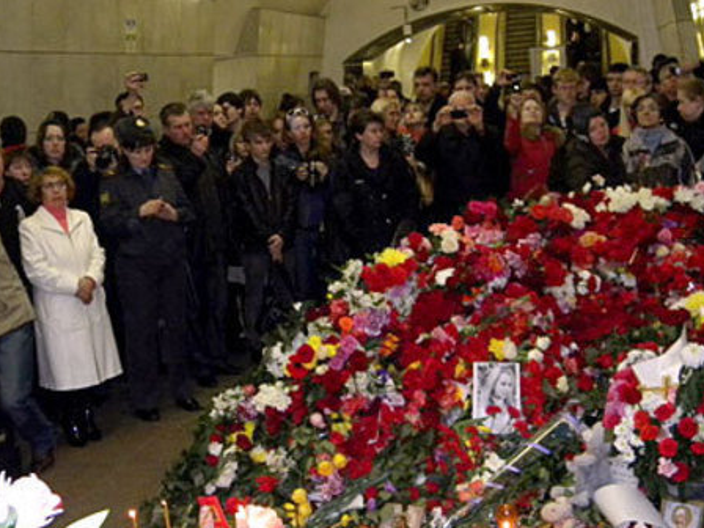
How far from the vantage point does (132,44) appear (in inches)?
564

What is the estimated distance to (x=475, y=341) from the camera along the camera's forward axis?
4990mm

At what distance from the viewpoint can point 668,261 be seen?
545 centimetres

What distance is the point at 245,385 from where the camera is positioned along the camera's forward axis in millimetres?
5760

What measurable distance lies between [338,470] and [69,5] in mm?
8922

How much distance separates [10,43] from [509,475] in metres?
8.72

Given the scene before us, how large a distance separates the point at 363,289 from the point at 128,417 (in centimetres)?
268

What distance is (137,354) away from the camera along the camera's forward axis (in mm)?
7841

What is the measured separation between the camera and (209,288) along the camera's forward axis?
8926 mm

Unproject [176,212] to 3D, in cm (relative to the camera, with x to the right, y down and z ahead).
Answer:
(-93, -27, 789)

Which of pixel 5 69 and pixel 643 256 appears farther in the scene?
pixel 5 69

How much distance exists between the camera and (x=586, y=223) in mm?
5793

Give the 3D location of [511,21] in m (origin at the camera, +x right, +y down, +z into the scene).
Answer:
(3.15, -4.79, 29.39)

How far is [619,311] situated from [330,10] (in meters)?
17.9

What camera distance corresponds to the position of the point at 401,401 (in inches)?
199

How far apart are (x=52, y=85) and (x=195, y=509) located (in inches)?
317

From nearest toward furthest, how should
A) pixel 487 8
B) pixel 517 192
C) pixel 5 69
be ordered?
pixel 517 192 < pixel 5 69 < pixel 487 8

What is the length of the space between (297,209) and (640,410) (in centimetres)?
527

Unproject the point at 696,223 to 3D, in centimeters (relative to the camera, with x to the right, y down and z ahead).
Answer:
(136, -16, 586)

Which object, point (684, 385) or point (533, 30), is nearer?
point (684, 385)

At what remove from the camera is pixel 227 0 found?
705 inches

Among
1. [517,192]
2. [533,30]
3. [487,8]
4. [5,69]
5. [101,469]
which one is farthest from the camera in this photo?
[533,30]

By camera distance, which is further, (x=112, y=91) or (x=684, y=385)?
(x=112, y=91)
